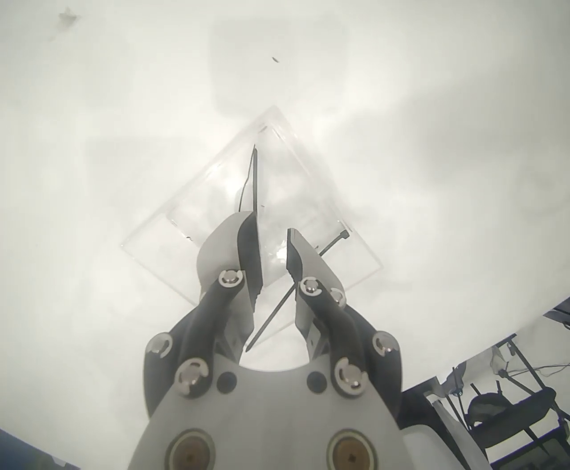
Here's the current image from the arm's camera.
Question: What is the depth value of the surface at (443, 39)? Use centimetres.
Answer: about 10.4 centimetres

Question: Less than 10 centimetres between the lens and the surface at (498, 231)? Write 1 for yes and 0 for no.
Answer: 0

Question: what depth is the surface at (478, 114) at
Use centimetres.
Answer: about 12.1 centimetres

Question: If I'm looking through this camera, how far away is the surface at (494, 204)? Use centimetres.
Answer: about 14.5 centimetres

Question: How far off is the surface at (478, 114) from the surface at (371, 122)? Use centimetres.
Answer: about 7.0 centimetres

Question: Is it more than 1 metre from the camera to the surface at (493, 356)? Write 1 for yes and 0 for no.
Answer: 1

